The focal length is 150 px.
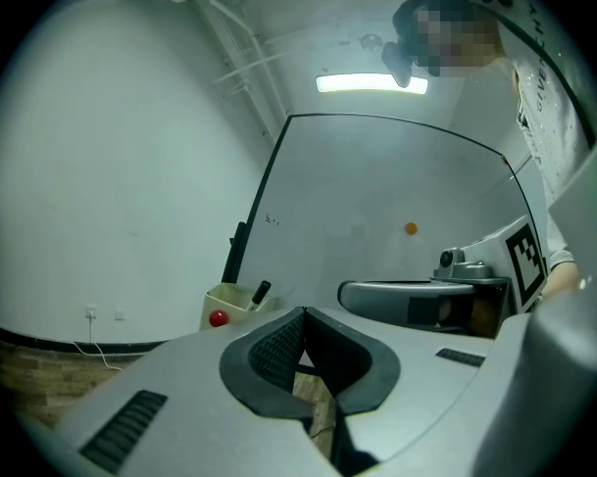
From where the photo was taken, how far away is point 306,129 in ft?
1.681

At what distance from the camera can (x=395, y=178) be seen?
0.377 m

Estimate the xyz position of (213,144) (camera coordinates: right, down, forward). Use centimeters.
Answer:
(-96.9, -106.0, 137.9)

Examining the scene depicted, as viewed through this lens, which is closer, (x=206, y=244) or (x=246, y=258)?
(x=246, y=258)

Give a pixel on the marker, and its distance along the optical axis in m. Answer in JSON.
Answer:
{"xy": [260, 291], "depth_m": 0.239}

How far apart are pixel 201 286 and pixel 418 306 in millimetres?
1866

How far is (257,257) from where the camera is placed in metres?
0.376

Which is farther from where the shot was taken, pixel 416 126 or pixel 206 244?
pixel 206 244

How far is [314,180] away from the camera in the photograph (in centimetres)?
42.0

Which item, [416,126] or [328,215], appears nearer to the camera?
[328,215]

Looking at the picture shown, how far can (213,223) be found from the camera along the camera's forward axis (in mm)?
1567

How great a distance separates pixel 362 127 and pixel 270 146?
2.394 m

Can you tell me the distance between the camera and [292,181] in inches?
17.04

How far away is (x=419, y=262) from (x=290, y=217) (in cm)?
34.7

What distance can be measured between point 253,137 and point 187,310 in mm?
2445

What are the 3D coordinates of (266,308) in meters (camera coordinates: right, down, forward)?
(-0.064, 0.138, 0.275)

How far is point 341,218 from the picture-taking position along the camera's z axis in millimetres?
368

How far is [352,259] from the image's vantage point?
0.332 m
